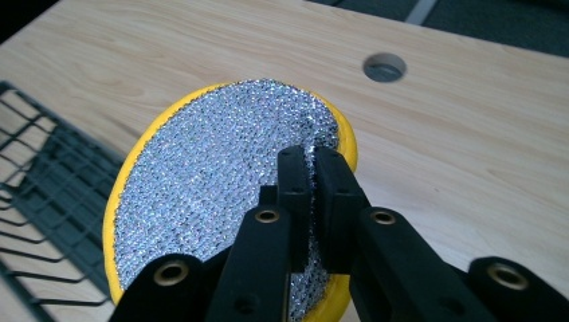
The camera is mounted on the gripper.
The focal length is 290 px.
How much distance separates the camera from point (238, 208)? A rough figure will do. 10 cm
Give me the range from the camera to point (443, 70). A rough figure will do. 32 cm
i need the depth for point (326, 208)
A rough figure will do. 8 cm
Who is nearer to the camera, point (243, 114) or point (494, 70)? point (243, 114)
